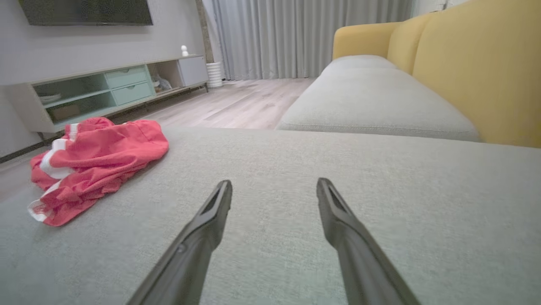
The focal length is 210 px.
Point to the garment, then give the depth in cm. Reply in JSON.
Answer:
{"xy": [97, 161], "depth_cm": 30.6}

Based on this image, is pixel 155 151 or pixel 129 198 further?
pixel 155 151

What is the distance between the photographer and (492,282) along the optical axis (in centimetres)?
15.3

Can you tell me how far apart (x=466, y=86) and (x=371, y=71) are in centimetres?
60.2

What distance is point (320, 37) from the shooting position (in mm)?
3239

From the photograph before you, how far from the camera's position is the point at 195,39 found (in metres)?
3.17

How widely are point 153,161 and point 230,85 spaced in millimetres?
3407

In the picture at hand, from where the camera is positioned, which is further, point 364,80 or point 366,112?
point 364,80

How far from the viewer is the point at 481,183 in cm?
24.5

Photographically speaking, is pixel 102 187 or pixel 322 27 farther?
pixel 322 27

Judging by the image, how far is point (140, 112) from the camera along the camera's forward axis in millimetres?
2375

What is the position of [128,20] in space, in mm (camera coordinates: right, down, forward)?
(-1508, -1585, 2129)

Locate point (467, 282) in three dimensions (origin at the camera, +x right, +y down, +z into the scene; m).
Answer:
(0.154, 0.088, 0.156)

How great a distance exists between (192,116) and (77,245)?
6.636 feet

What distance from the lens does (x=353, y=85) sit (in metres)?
0.87

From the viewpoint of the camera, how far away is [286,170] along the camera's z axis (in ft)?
0.99

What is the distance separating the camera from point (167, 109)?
7.910 feet

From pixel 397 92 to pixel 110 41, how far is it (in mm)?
2700
